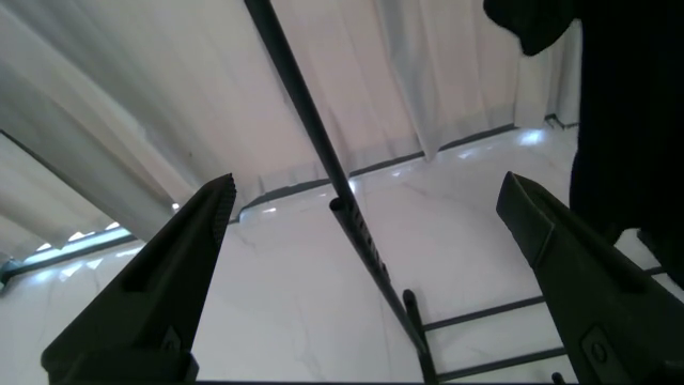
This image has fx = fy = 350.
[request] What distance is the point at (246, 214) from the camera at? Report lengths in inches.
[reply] 63.0 in.
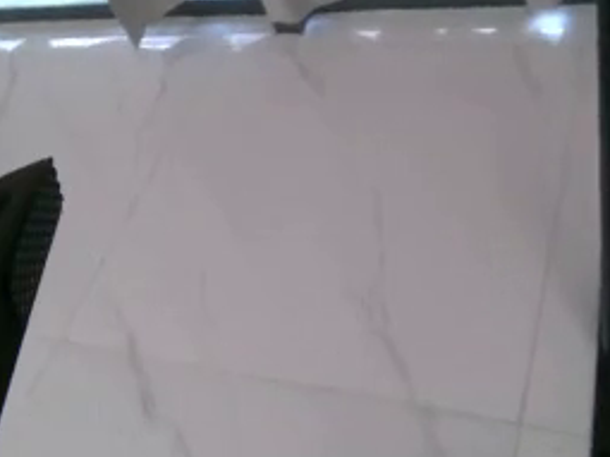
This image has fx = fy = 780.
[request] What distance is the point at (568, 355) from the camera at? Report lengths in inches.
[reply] 43.6 in.
